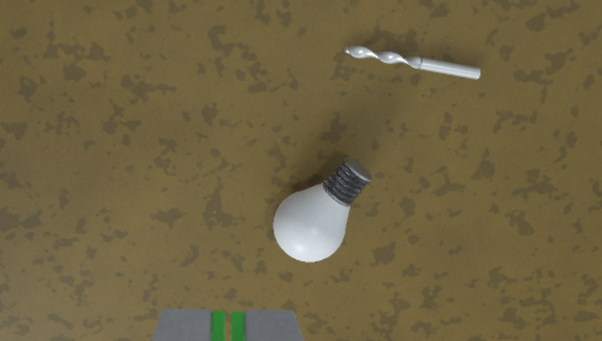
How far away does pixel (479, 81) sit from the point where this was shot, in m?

0.362 m

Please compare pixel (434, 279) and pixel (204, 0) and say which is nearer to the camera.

pixel (204, 0)

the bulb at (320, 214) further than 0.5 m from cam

no

